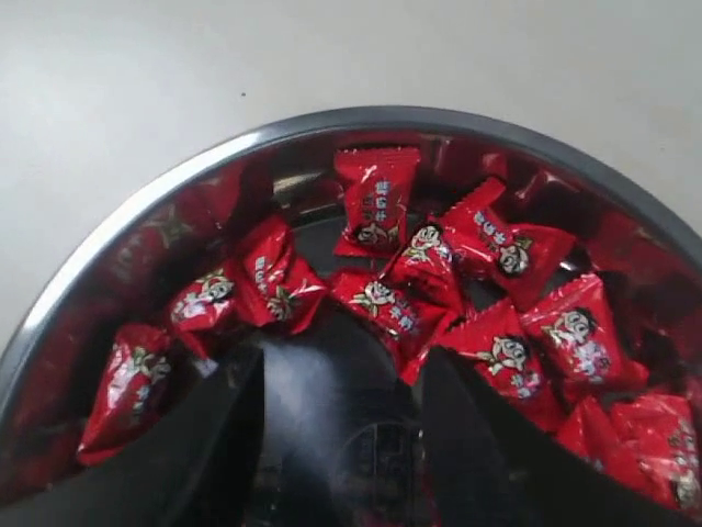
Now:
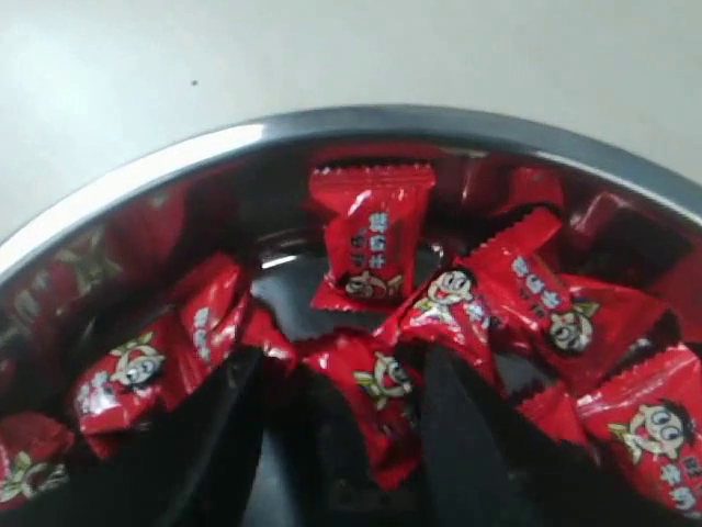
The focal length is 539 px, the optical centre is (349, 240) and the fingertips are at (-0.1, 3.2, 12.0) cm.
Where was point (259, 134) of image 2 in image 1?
[292, 128]
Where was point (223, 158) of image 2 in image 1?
[265, 147]
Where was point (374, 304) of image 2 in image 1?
[378, 249]
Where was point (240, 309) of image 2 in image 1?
[287, 256]
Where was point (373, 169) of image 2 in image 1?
[378, 150]
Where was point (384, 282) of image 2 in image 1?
[385, 232]
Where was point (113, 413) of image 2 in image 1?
[202, 318]
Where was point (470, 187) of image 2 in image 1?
[442, 163]
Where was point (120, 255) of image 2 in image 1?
[191, 220]
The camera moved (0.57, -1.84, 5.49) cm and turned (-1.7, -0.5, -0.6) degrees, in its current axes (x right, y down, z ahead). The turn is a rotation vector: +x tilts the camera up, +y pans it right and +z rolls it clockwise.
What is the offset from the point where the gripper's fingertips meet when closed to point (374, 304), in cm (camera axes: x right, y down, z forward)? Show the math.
Match in image 1: (378, 249)
Lens distortion: small
Without the rotation = (378, 249) rotated by (1.7, 0.5, 0.6) degrees = (383, 233)
Disparity in y = 233 − 304 = -71 px
Pixels from centre = 233 − 240 = -7 px
Depth = (focal length × move down − pixels from centre × move ahead) ÷ disparity = (539 × (-1.84) − (-7) × 5.49) ÷ (-71) = (-991.76 − (-38.43)) ÷ (-71) = -953.33 ÷ (-71) = 13.4 cm
Right of the camera = (x − centre x) × depth ÷ focal length = (374 − 349) × 13.4 ÷ 539 = 0.6 cm
Down from the camera = (y − centre y) × depth ÷ focal length = (304 − 240) × 13.4 ÷ 539 = 1.6 cm
Offset = (right, down, depth) − fingertips = (0.6, 1.6, 13.4) − (-0.1, 3.2, 12.0) = (0.7, -1.6, 1.4) cm
Would closing now pinch that exact spot? no
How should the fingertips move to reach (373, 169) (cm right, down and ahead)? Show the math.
Match in image 1: (378, 150)
Lens distortion: small
Without the rotation = (378, 150) rotated by (1.7, 0.5, 0.6) degrees = (384, 134)
Disparity in y = 134 − 169 = -35 px
Pixels from centre = 134 − 240 = -106 px
Depth = (focal length × move down − pixels from centre × move ahead) ÷ disparity = (539 × (-1.84) − (-106) × 5.49) ÷ (-35) = (-991.76 − (-581.94)) ÷ (-35) = -409.82 ÷ (-35) = 11.7 cm
Right of the camera = (x − centre x) × depth ÷ focal length = (373 − 349) × 11.7 ÷ 539 = 0.5 cm
Down from the camera = (y − centre y) × depth ÷ focal length = (169 − 240) × 11.7 ÷ 539 = -1.5 cm
Offset = (right, down, depth) − fingertips = (0.5, -1.5, 11.7) − (-0.1, 3.2, 12.0) = (0.6, -4.7, -0.3) cm
Would closing now pinch that exact spot? no
